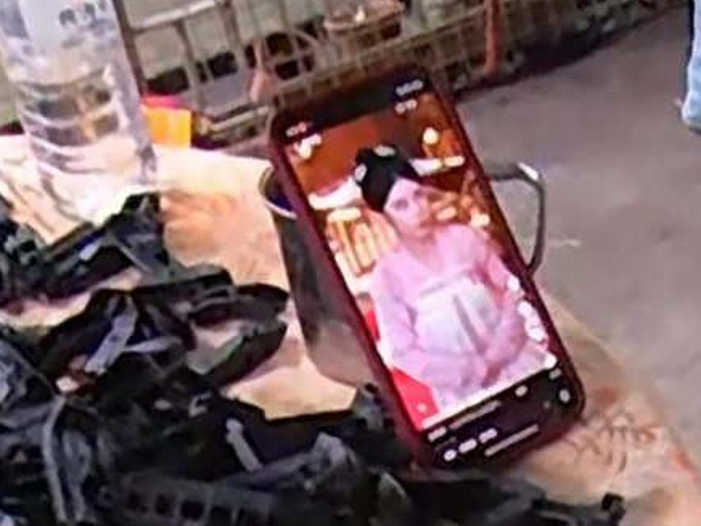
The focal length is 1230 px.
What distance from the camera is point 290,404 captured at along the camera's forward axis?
535 millimetres

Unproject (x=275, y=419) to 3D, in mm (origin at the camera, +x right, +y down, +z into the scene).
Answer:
(-30, 64, 511)

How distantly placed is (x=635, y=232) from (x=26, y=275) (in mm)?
1312

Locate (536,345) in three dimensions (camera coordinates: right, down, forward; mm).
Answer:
(76, 34, 499)

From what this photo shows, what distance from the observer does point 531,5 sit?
7.451 ft

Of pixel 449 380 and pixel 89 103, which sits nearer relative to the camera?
pixel 449 380

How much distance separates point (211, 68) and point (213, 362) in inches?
68.26

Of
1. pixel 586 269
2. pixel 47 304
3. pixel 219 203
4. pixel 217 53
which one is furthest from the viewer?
pixel 217 53

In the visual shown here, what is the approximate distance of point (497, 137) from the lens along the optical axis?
6.801ft

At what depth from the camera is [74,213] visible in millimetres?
748

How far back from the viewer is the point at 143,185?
0.764m

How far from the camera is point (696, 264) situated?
184.5 centimetres

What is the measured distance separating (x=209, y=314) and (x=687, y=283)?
1.337m

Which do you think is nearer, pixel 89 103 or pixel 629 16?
pixel 89 103

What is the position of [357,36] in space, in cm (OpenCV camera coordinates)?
(1.6, -39.6, 220.6)

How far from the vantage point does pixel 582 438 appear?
19.39 inches

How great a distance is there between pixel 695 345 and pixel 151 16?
3.420 ft

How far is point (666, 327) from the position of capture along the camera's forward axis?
1.759 metres

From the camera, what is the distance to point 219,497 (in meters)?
0.417

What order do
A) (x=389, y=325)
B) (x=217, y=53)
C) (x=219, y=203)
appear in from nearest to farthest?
(x=389, y=325), (x=219, y=203), (x=217, y=53)

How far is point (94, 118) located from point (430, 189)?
0.265m

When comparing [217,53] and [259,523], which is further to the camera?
[217,53]

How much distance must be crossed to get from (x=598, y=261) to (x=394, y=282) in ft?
4.558
